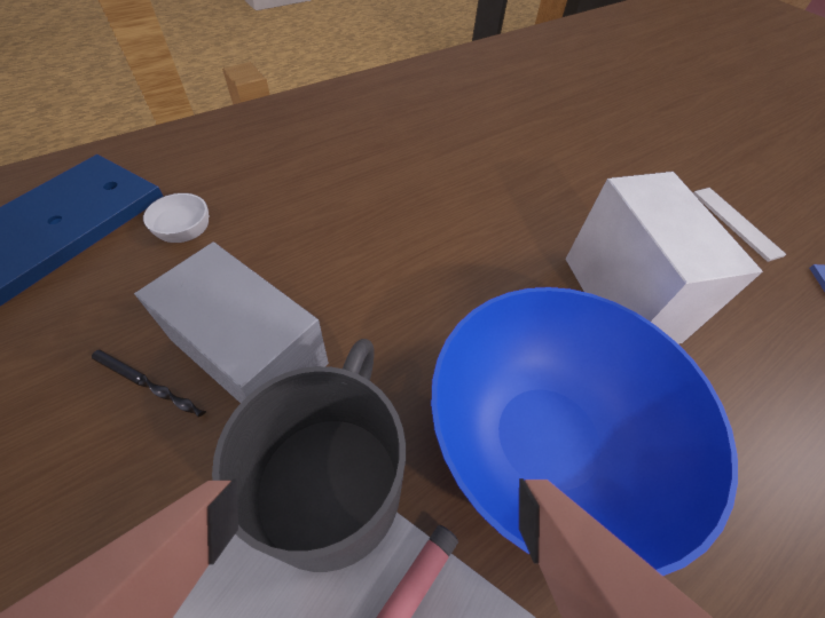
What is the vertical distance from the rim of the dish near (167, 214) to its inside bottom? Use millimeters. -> 11 millimeters
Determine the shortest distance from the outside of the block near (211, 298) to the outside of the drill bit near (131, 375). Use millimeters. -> 18 millimeters
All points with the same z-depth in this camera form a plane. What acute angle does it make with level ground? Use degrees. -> 35 degrees
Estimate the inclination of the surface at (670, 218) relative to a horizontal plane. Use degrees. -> 0 degrees
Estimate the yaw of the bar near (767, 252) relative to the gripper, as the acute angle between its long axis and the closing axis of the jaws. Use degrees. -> 70 degrees
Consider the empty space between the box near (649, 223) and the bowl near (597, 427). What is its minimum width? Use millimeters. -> 12 millimeters
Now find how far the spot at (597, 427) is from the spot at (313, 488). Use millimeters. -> 194 millimeters
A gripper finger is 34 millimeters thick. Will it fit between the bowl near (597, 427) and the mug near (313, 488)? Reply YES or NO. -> NO
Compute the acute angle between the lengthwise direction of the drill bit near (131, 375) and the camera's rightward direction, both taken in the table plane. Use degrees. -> 26 degrees
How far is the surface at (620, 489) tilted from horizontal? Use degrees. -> 37 degrees
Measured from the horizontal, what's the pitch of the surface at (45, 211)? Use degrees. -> 0 degrees
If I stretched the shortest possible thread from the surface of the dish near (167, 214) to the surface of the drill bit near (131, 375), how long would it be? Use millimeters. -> 110 millimeters
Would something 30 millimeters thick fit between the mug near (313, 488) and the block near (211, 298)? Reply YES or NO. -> NO
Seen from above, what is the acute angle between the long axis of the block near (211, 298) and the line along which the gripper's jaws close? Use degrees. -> 38 degrees
